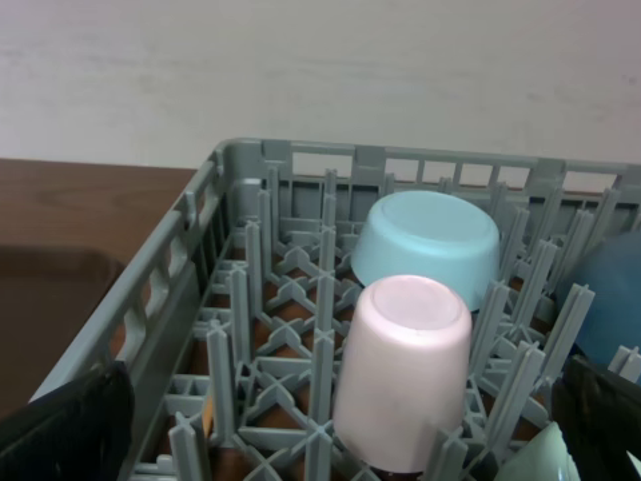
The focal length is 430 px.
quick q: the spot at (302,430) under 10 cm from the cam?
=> No
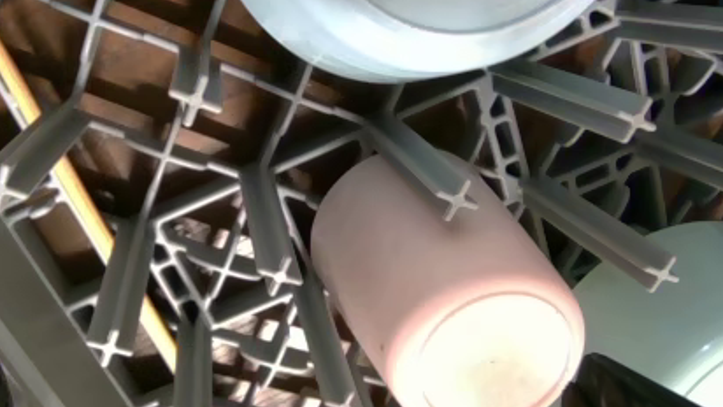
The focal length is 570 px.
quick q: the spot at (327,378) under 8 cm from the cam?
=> No
